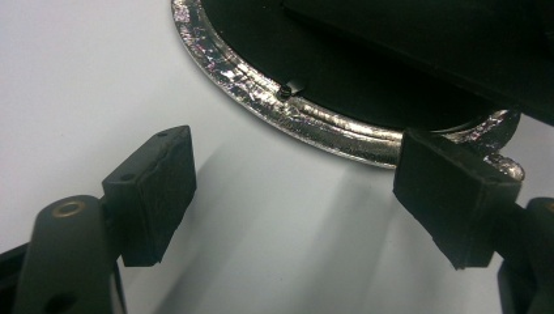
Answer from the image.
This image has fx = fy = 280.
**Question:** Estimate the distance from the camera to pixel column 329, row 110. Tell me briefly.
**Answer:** I'd say 118 millimetres.

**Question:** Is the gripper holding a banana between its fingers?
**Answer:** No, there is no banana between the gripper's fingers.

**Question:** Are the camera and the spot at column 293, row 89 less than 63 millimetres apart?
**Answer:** no

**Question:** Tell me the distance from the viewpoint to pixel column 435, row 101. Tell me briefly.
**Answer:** It's about 117 millimetres away.

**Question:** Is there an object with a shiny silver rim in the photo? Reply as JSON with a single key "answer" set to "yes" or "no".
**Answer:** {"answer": "yes"}

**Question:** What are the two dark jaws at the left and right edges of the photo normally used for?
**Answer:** They are normally used to grasp and hold objects by closing on them from both sides.

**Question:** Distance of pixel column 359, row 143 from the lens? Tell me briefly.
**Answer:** The camera is 115 millimetres from pixel column 359, row 143.

